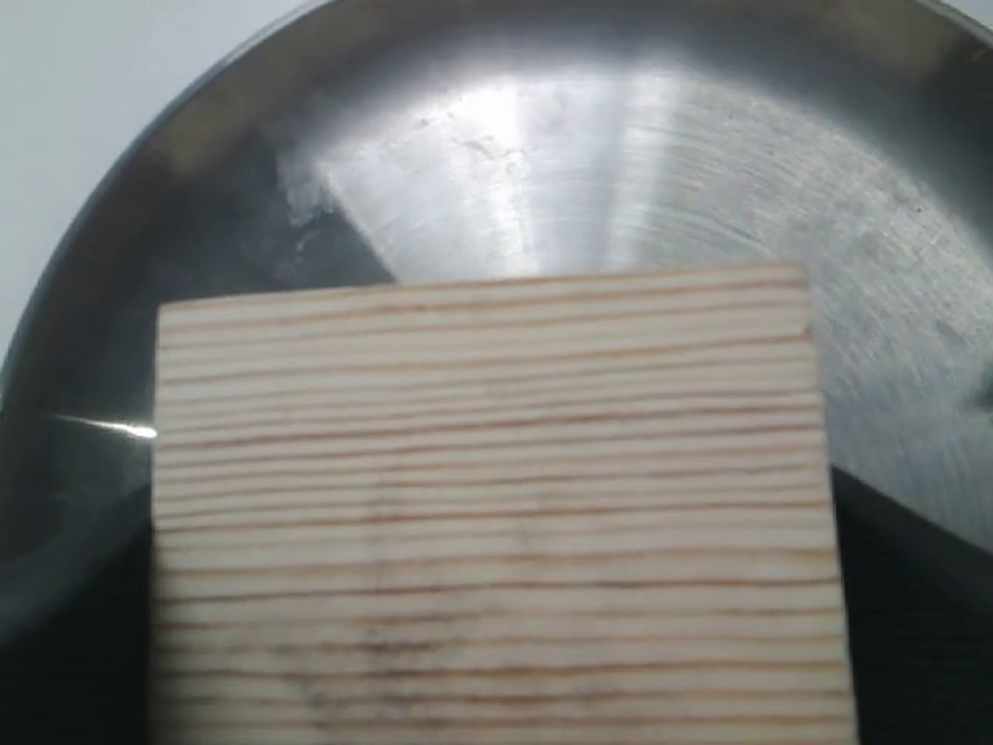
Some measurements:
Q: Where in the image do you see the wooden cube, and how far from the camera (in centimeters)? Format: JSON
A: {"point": [497, 514], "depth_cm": 8.1}
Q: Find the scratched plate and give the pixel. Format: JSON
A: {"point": [621, 155]}
